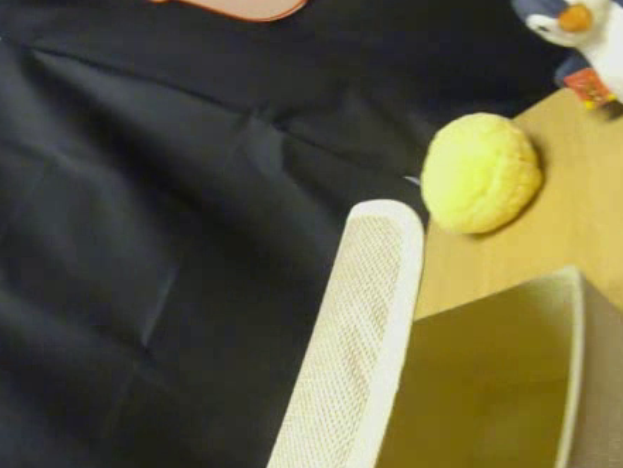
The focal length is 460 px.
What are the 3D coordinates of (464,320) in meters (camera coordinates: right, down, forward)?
(0.106, 0.065, 0.303)

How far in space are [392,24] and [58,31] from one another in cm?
77.4

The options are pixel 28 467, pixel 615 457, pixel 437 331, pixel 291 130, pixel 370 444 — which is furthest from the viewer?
pixel 291 130

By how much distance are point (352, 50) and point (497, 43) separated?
10.34 inches

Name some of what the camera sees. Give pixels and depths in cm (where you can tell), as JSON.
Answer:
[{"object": "shoe", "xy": [334, 405]}, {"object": "round yellow soft ball", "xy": [479, 173], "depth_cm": 50.5}, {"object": "open beige storage box", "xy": [618, 405], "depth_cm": 18.2}]

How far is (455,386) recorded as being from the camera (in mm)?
377

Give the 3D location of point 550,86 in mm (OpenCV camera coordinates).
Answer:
(399, -300, 678)

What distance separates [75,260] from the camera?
0.817 m

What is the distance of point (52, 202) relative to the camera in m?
0.860

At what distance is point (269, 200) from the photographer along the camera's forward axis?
1.009 metres

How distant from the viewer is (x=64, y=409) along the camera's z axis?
2.185 feet

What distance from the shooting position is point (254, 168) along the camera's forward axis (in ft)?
3.303

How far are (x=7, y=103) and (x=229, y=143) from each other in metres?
0.581

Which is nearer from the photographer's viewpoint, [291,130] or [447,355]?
[447,355]

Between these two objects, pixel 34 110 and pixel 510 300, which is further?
pixel 34 110

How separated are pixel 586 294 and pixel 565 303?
3.6cm

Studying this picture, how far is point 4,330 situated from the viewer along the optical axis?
2.285 feet

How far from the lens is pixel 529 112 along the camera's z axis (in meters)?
0.626
